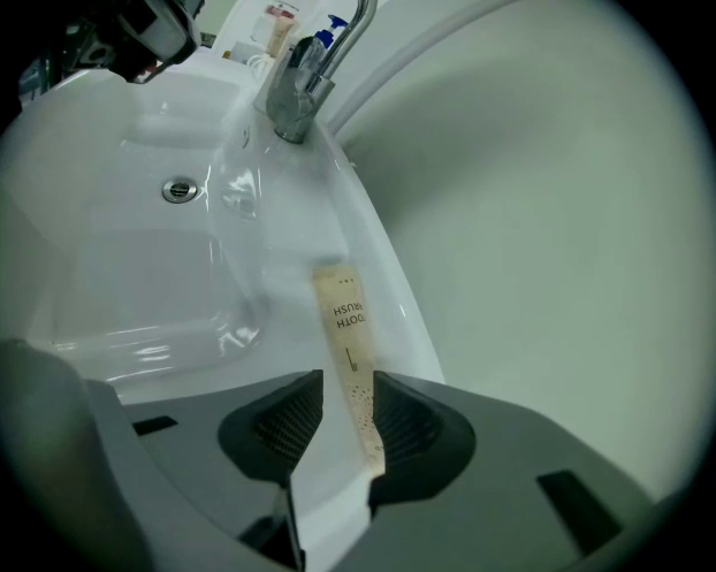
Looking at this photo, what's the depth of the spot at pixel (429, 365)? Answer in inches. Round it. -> Looks like 7 inches.
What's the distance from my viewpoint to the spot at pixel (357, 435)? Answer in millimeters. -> It's about 129 millimeters away.
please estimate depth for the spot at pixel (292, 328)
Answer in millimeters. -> Roughly 138 millimeters from the viewpoint.
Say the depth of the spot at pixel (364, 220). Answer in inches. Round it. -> 8 inches.
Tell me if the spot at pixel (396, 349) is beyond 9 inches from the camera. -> No.
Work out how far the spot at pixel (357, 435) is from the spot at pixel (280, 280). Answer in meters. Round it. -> That's roughly 0.16 meters.
